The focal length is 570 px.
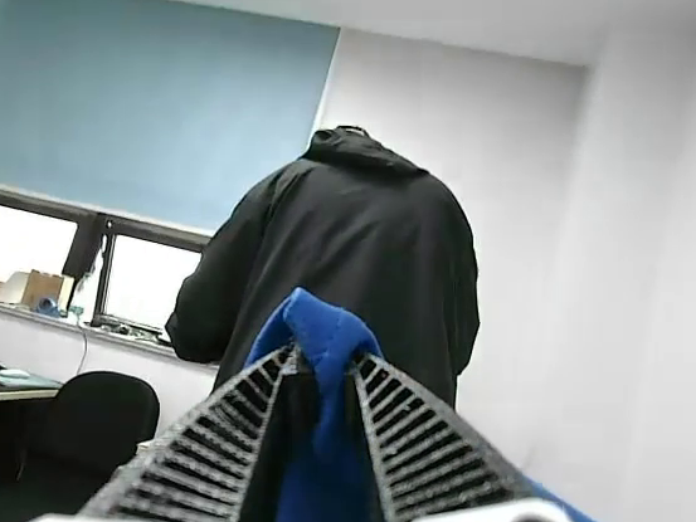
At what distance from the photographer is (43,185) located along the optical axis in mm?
2422

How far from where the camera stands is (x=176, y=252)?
7.684ft

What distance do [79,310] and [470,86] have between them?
1793 mm

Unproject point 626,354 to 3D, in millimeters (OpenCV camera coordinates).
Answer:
(813, 272, 1687)

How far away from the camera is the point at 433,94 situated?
2.277 meters

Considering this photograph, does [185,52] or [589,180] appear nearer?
[589,180]

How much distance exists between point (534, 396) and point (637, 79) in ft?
3.653

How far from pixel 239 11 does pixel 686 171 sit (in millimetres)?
1878

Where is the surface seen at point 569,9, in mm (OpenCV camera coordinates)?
(781, -888, 2022)

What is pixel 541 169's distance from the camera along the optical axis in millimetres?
2134

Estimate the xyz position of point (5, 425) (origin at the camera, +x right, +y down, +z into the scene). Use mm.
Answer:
(-1062, 511, 1785)

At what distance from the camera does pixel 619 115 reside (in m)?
1.907

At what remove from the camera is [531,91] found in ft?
7.296

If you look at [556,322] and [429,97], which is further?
[429,97]

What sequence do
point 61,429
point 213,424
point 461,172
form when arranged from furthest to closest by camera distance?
1. point 461,172
2. point 61,429
3. point 213,424

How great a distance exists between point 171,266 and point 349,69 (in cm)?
108.6

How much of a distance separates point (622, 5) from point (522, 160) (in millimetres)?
598

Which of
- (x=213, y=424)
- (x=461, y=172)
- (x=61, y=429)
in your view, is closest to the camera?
(x=213, y=424)

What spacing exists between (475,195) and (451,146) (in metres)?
0.221

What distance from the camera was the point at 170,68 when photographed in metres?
2.488

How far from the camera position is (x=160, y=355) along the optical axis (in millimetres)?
2138

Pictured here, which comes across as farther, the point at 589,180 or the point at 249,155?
the point at 249,155

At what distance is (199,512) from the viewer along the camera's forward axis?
80 mm
